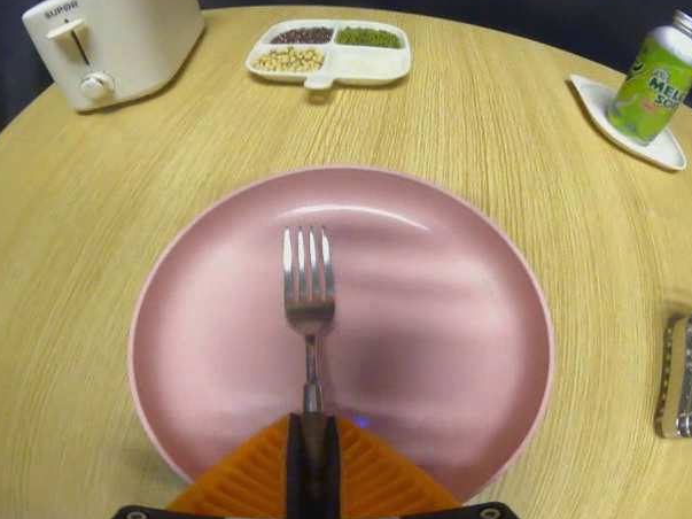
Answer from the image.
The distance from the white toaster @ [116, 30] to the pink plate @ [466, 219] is 0.331 metres.
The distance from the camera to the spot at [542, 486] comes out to 0.149 metres.
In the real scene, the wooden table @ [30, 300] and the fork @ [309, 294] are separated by 0.209 metres, point to point.
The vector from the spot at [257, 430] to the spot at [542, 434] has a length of 0.154 metres.
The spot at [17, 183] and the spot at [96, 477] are 0.322 metres apart.
